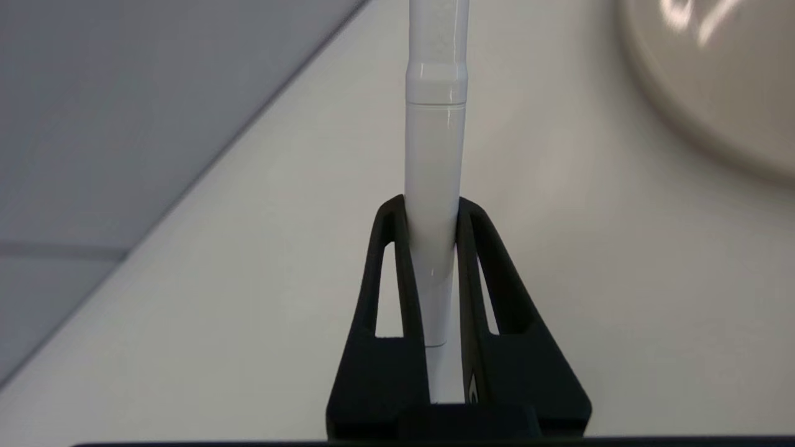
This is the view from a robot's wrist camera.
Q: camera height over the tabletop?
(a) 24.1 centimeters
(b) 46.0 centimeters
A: a
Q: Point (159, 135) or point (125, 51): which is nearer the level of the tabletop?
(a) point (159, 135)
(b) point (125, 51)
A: a
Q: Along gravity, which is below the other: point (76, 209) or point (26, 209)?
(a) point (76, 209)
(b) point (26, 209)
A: a
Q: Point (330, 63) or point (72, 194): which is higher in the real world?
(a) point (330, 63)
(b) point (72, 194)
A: b
